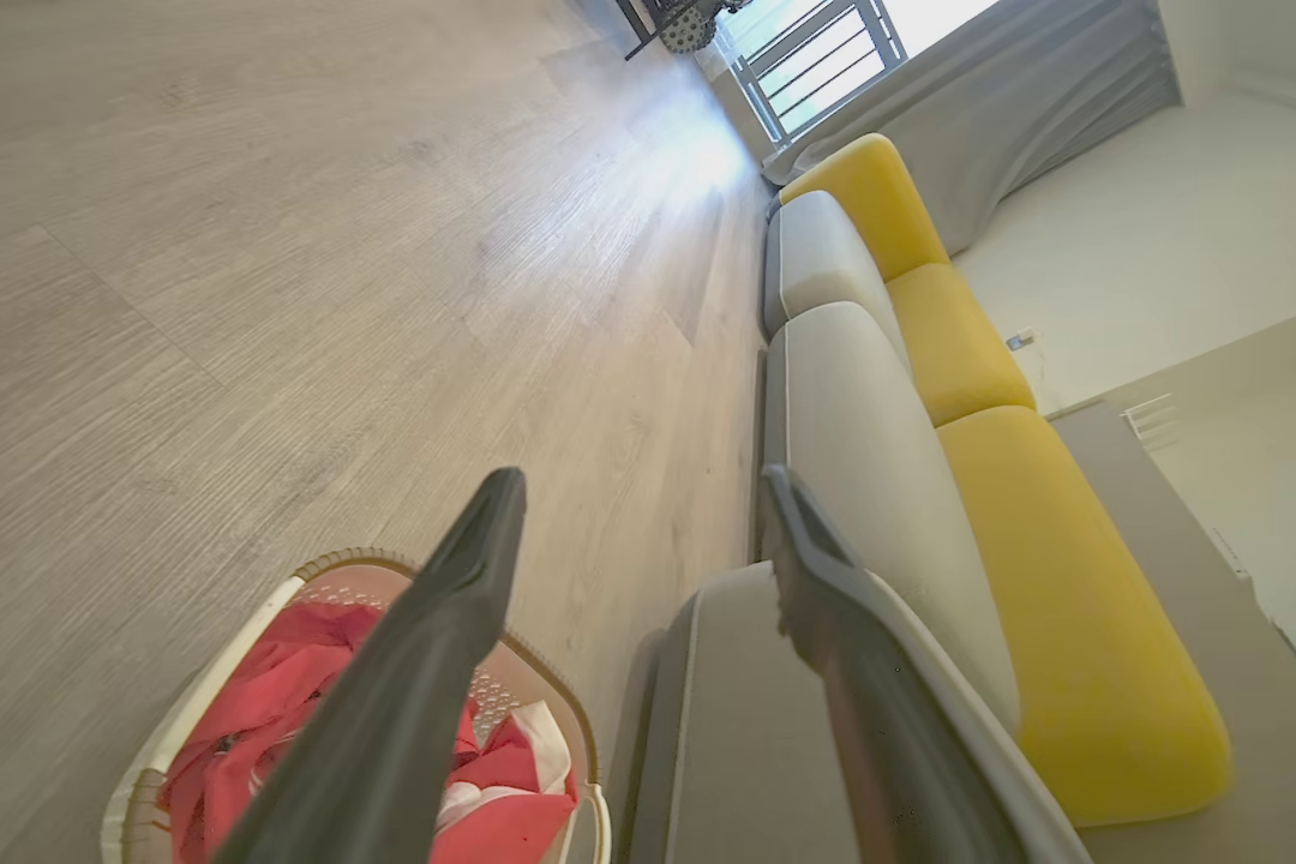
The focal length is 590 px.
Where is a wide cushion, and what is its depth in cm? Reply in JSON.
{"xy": [1122, 733], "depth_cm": 107.6}
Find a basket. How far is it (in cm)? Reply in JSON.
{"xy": [514, 676], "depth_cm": 48.4}
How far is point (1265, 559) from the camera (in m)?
1.641
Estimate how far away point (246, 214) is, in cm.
61.0
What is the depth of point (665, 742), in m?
0.655
